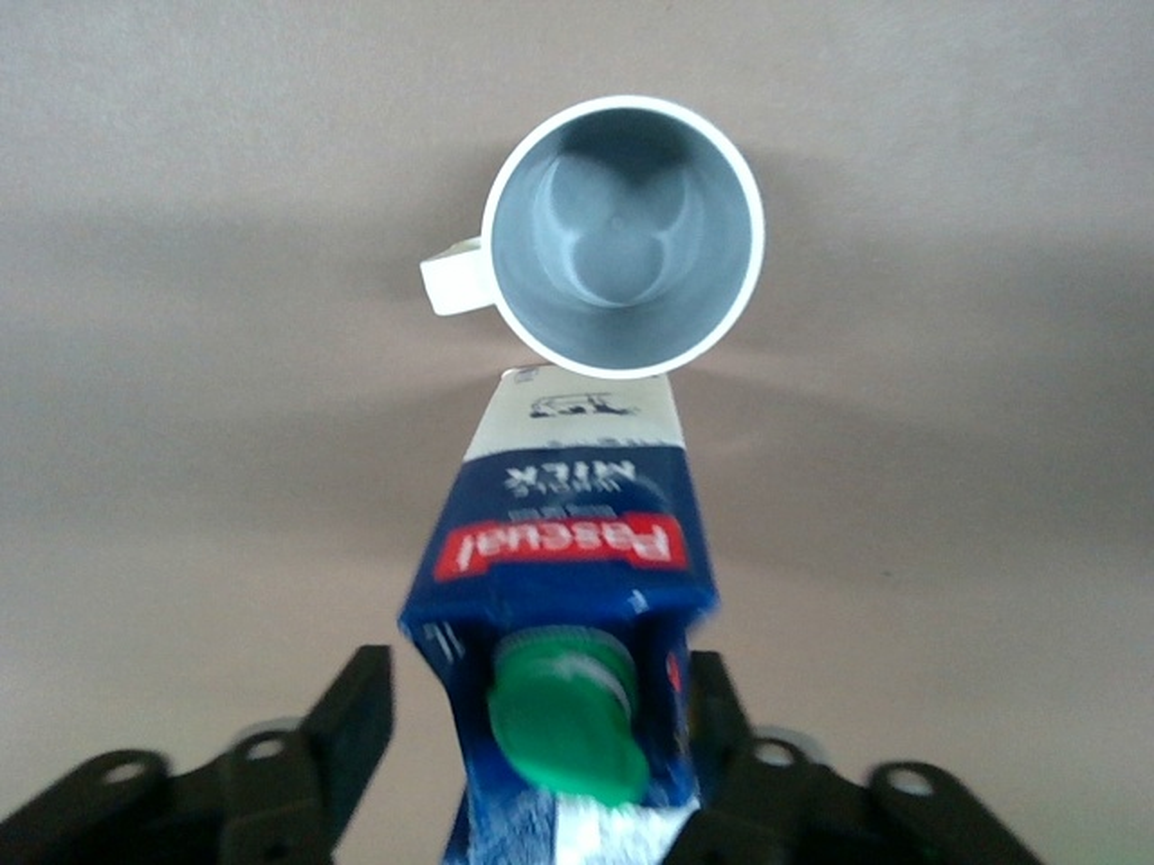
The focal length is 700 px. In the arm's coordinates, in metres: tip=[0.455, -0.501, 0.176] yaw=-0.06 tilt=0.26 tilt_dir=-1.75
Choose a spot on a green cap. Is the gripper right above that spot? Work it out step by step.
Green cap: pixel (563, 698)
Where the gripper would land: (538, 704)
Gap right in the picture ≈ 0.008 m
Gap up in the picture ≈ 0.021 m
Picture right, in the arm's axes = (cos(yaw), sin(yaw)) = (cos(-0.06), sin(-0.06)) = (0.998, -0.060)
Picture up, in the arm's axes = (-sin(yaw), cos(yaw)) = (0.060, 0.998)
Move = gap right × picture right + gap up × picture up = 0.008 × (0.998, -0.060) + 0.021 × (0.060, 0.998) = (0.009, 0.020) m
Target = tip + move = (0.455, -0.501) + (0.009, 0.020) = (0.464, -0.481) m
Distance to move = √(0.009² + 0.020²) = 0.022 m
Lined up (within 0.02 m)? 0.022 ≥ 0.02, so no
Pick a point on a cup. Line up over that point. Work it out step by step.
Cup: pixel (619, 251)
Where the gripper would land: (538, 704)
Gap right in the picture ≈ 0.024 m
Gap up in the picture ≈ 0.089 m
Picture right, in the arm's axes = (cos(yaw), sin(yaw)) = (cos(-0.06), sin(-0.06)) = (0.998, -0.060)
Picture up, in the arm's axes = (-sin(yaw), cos(yaw)) = (0.060, 0.998)
Move = gap right × picture right + gap up × picture up = 0.024 × (0.998, -0.060) + 0.089 × (0.060, 0.998) = (0.029, 0.087) m
Target = tip + move = (0.455, -0.501) + (0.029, 0.087) = (0.484, -0.414) m
Distance to move = √(0.029² + 0.087²) = 0.092 m
Lined up before moving (within 0.02 m)? 0.092 ≥ 0.02, so no
